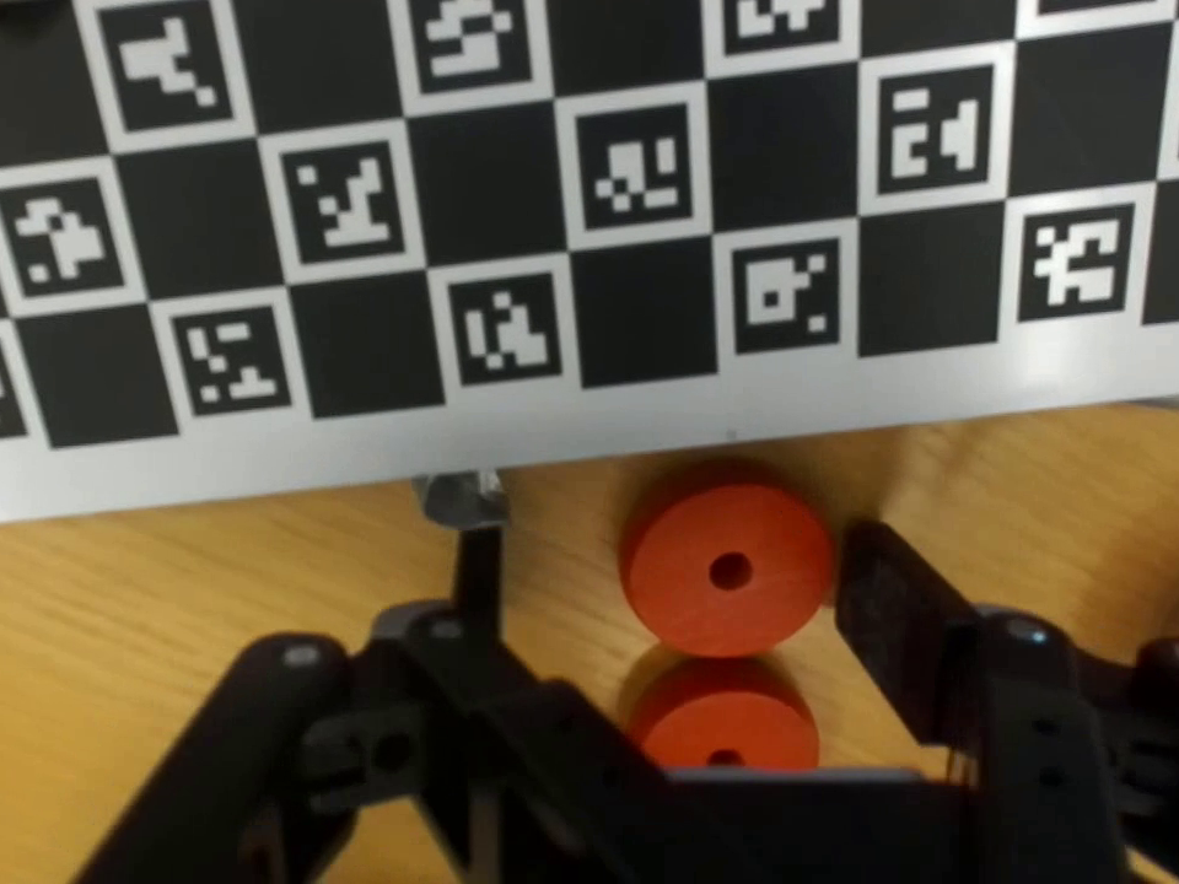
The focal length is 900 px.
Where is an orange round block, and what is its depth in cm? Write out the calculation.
Location: (722, 716)
Endpoints: (634, 711), (812, 717)
Apparent span = sqrt((812 - 634)**2 + (717 - 711)**2) = 178 px
True span ~ 3.3 cm
Distance = focal length * true span / apparent span = 900 * 3.3 / 178 = 16.7 cm
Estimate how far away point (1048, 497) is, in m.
0.162
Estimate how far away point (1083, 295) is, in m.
0.127
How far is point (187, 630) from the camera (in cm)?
17.2
